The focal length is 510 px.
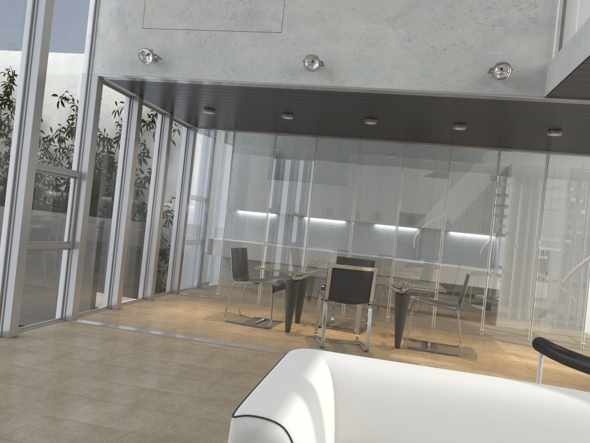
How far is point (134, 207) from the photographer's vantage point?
6852mm

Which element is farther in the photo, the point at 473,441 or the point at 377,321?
the point at 377,321

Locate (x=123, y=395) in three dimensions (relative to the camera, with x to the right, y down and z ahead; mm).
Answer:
(-1179, 1195, 3516)

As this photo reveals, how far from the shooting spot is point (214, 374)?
4.21 metres

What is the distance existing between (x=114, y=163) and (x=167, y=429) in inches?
159

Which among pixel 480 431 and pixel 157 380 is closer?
pixel 480 431

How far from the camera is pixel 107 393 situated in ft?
11.5

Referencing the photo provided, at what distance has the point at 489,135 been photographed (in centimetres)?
653

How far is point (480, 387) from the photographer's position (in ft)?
7.01

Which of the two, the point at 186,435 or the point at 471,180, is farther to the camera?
the point at 471,180

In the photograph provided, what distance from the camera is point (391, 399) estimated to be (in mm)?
2149

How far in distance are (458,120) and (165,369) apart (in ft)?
13.7

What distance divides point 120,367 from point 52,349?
769 mm

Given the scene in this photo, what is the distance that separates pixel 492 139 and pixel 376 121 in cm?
167

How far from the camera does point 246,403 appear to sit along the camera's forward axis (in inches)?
64.9

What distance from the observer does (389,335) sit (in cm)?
659

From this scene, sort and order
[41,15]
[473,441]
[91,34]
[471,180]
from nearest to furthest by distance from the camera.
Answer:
[473,441] < [41,15] < [91,34] < [471,180]

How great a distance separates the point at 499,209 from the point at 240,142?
158 inches

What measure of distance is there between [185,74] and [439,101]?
2638mm

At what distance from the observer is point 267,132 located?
8017 millimetres

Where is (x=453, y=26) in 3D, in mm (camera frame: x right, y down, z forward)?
(1509, -1854, 4858)

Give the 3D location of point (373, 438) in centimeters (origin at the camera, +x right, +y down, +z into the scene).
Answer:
(33, 91, 213)

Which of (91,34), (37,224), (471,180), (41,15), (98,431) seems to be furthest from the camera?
(471,180)
